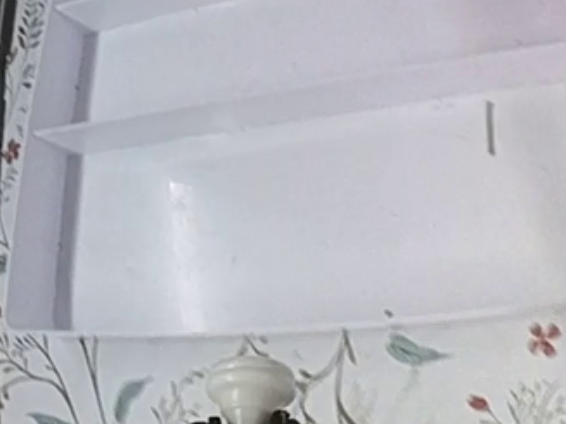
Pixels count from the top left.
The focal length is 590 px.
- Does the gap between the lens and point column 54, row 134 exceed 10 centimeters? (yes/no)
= Yes.
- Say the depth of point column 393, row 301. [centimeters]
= 24.0
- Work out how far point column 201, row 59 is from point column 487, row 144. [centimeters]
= 15.2
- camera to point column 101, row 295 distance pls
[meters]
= 0.279
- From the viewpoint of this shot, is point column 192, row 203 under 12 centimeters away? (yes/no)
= No.
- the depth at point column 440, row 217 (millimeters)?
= 244
